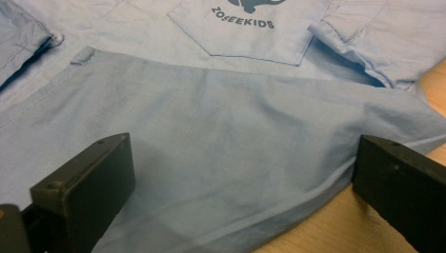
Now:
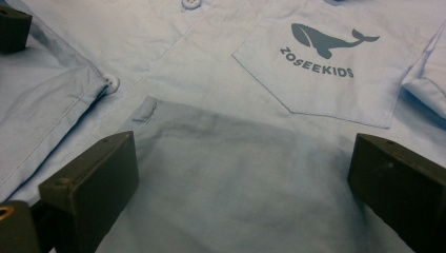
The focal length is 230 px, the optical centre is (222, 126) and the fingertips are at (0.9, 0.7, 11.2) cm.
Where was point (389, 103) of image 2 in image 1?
[301, 47]
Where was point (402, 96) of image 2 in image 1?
[313, 42]
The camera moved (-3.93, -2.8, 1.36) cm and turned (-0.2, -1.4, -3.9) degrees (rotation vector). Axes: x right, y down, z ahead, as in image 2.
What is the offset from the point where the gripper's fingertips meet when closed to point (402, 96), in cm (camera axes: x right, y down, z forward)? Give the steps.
Match in image 1: (313, 42)
Lens distortion: small
Corrected for the turn = (313, 42) rotated by (0.2, 1.4, 3.9) degrees = (325, 47)
Parallax in x = 325 - 402 = -77 px
Pixels from centre = 325 - 222 = 103 px
Depth = (focal length · move right - pixels from centre · move ahead) / parallax = (230 · (-3.93) - 103 · 1.36) / (-77) = (-903.9 - 140.08) / (-77) = -1043.98 / (-77) = 13.6 cm
Right of the camera = (x - centre x) · depth / focal length = (402 - 222) · 13.6 / 230 = 10.6 cm
Down from the camera = (y - centre y) · depth / focal length = (96 - 126) · 13.6 / 230 = -1.8 cm
Offset = (right, down, depth) - fingertips = (10.6, -1.8, 13.6) - (0.9, 0.7, 11.2) = (9.7, -2.5, 2.4) cm
Between the fingers? no
